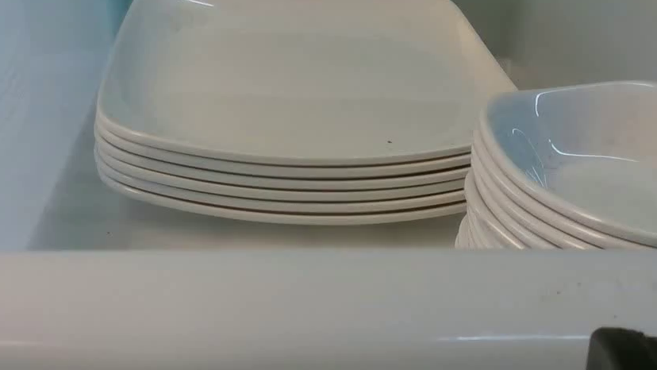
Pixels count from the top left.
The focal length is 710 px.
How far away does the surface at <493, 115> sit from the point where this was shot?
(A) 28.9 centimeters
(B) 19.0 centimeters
(A) 28.9 centimeters
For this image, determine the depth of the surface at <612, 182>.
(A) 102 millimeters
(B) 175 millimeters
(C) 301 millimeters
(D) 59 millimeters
(C) 301 millimeters
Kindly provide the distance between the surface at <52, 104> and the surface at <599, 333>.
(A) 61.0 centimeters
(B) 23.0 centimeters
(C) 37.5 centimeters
(C) 37.5 centimeters
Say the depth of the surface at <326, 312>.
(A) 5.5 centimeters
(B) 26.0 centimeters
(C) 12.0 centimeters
(C) 12.0 centimeters
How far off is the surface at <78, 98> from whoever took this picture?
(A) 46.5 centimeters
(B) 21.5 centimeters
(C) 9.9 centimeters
(A) 46.5 centimeters
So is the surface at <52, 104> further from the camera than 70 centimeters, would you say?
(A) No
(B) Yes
(A) No
